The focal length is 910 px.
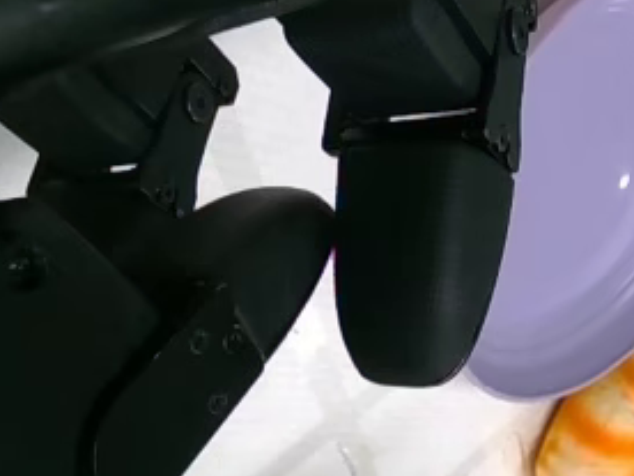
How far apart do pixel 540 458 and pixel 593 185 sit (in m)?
0.156

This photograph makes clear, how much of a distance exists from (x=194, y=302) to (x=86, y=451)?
0.83 inches

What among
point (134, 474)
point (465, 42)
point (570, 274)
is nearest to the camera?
point (134, 474)

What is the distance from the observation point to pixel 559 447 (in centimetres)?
46.2

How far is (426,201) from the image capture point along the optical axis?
0.127 meters

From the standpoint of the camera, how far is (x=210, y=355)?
0.107 metres

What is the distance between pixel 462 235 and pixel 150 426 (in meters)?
0.051

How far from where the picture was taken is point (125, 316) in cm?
9.8

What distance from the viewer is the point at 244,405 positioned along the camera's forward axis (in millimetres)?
339

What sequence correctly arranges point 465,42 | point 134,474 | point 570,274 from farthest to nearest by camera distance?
point 570,274 > point 465,42 > point 134,474

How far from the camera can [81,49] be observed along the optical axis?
0.224 feet

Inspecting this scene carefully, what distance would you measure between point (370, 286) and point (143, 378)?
4.1 cm

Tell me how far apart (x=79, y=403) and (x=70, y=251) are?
0.60 inches

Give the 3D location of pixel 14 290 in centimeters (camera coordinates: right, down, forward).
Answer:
(-2.8, 0.5, 8.8)

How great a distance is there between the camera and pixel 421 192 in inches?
5.00

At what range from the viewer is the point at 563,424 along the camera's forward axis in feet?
1.514

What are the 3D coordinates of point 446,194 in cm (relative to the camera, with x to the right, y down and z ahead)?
(1.8, -0.6, 12.6)

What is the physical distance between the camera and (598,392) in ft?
1.504

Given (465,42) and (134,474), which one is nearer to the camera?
(134,474)

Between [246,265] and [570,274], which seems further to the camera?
[570,274]

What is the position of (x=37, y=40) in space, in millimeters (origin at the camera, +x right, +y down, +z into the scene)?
(-19, -14, 65)

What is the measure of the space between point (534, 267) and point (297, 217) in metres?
0.298
